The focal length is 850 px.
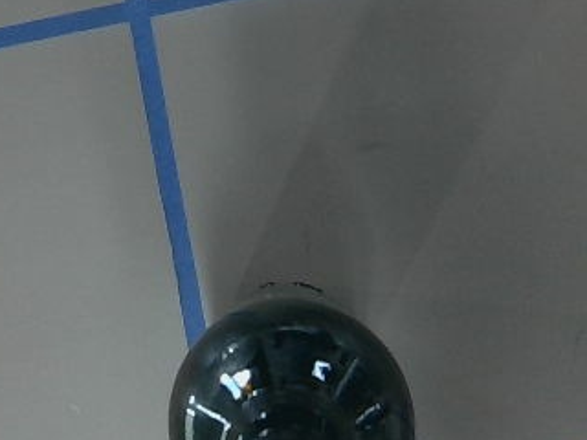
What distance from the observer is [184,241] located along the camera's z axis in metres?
0.401

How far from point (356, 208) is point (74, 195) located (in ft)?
0.441

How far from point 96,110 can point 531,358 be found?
0.763 ft

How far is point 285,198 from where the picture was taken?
1.318 ft

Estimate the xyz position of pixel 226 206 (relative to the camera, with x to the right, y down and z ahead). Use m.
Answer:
(-0.032, -0.007, 0.401)

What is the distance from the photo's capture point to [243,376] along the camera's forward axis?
23.5 cm

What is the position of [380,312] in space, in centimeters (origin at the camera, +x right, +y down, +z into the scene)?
(4.0, 4.3, 40.2)

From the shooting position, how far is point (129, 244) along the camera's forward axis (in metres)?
0.400

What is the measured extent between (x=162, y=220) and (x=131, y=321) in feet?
0.166

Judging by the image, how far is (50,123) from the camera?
1.311 ft

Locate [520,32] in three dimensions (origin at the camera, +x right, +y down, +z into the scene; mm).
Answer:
(103, -86, 404)

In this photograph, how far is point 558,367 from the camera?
404 millimetres

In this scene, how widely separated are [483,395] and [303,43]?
7.19 inches

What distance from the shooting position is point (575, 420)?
404 mm

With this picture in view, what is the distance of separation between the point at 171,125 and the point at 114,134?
0.091 feet

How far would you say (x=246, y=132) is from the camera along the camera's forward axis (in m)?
0.402

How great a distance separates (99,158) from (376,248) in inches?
5.42

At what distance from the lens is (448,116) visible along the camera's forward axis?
15.88 inches
